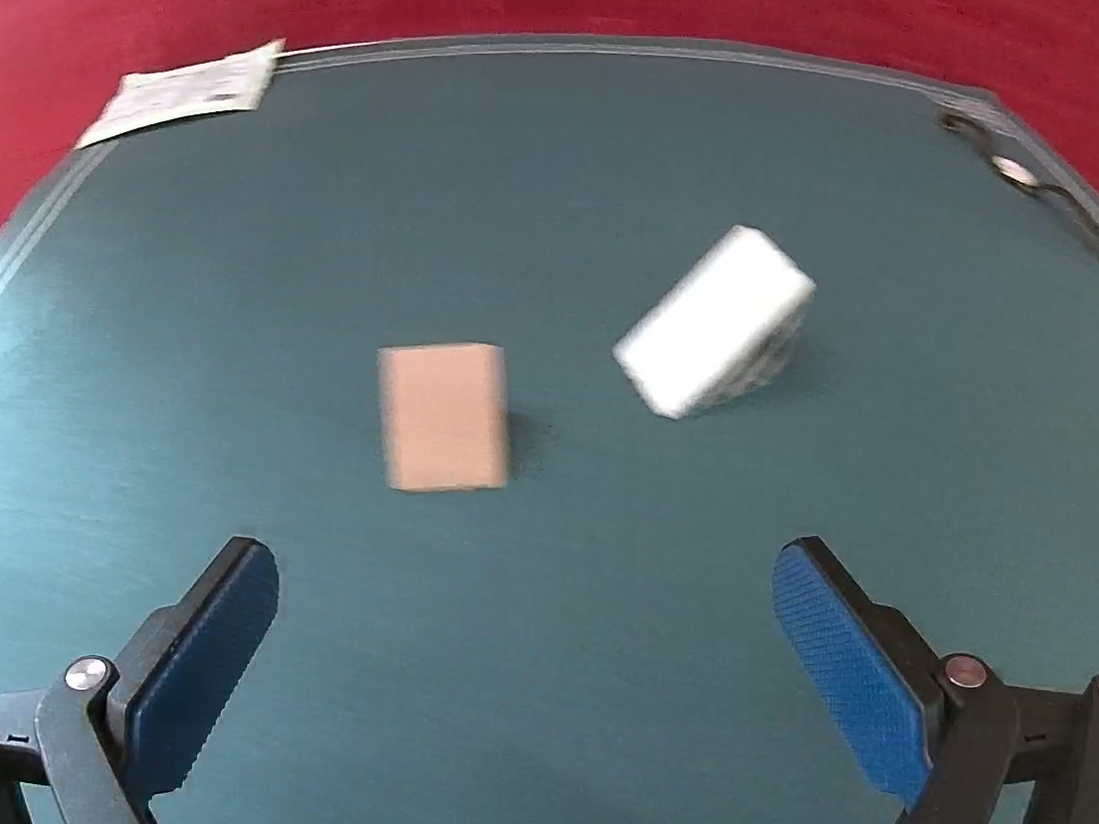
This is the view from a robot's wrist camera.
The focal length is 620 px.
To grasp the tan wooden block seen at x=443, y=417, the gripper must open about 3.5 centimetres.
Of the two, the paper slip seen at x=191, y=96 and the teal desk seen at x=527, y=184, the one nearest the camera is the teal desk.
